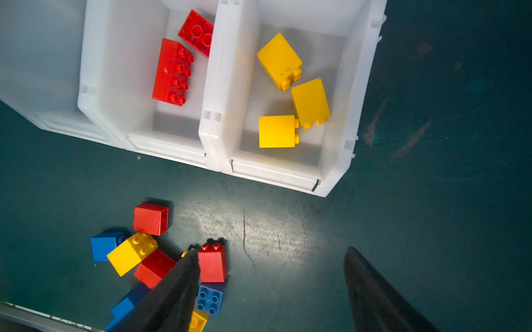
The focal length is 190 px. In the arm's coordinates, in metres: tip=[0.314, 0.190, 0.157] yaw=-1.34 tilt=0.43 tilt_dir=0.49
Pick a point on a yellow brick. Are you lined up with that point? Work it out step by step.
Yellow brick: at (309, 98)
Going straight down, the gripper lands at: (277, 191)
Gap right in the image ≈ 0.034 m
Gap up in the image ≈ 0.101 m
Image right, in the arm's axes = (cos(yaw), sin(yaw)) = (cos(-1.34), sin(-1.34)) = (0.229, -0.973)
Image up, in the arm's axes = (-sin(yaw), cos(yaw)) = (0.973, 0.229)
Move = gap right · image right + gap up · image up = 0.034 · (0.229, -0.973) + 0.101 · (0.973, 0.229) = (0.106, -0.010) m
Target = tip + move = (0.314, 0.190) + (0.106, -0.010) = (0.420, 0.180) m
Distance to move = √(0.106² + (-0.010)²) = 0.106 m
Lined up (within 0.02 m)? 0.106 ≥ 0.02, so no
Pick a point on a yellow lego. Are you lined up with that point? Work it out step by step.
Yellow lego: at (281, 62)
Going straight down, the gripper lands at: (277, 191)
Gap right in the image ≈ 0.005 m
Gap up in the image ≈ 0.135 m
Image right, in the arm's axes = (cos(yaw), sin(yaw)) = (cos(-1.34), sin(-1.34)) = (0.229, -0.973)
Image up, in the arm's axes = (-sin(yaw), cos(yaw)) = (0.973, 0.229)
Move = gap right · image right + gap up · image up = 0.005 · (0.229, -0.973) + 0.135 · (0.973, 0.229) = (0.133, 0.026) m
Target = tip + move = (0.314, 0.190) + (0.133, 0.026) = (0.447, 0.216) m
Distance to move = √(0.133² + 0.026²) = 0.136 m
Lined up (within 0.02 m)? 0.136 ≥ 0.02, so no
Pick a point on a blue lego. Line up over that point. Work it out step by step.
Blue lego: at (106, 241)
Going straight down, the gripper lands at: (277, 191)
Gap right in the image ≈ -0.235 m
Gap up in the image ≈ -0.067 m
Image right, in the arm's axes = (cos(yaw), sin(yaw)) = (cos(-1.34), sin(-1.34)) = (0.229, -0.973)
Image up, in the arm's axes = (-sin(yaw), cos(yaw)) = (0.973, 0.229)
Move = gap right · image right + gap up · image up = -0.235 · (0.229, -0.973) + (-0.067) · (0.973, 0.229) = (-0.119, 0.213) m
Target = tip + move = (0.314, 0.190) + (-0.119, 0.213) = (0.195, 0.403) m
Distance to move = √((-0.119)² + 0.213²) = 0.244 m
Lined up to begin with (within 0.02 m)? 0.244 ≥ 0.02, so no
